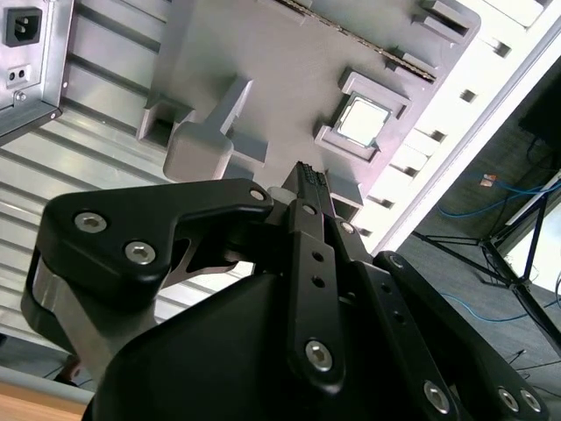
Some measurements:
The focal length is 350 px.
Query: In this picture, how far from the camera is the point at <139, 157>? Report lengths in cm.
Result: It's 33.2 cm away.
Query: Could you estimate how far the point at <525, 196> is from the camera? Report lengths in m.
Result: Close to 1.245 m.
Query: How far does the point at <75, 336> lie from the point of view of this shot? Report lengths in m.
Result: 0.072 m, roughly.
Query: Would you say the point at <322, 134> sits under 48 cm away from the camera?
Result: yes
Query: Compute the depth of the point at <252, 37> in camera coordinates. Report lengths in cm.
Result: The point at <252, 37> sits about 26.8 cm away.
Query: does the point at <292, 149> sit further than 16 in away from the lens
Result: no
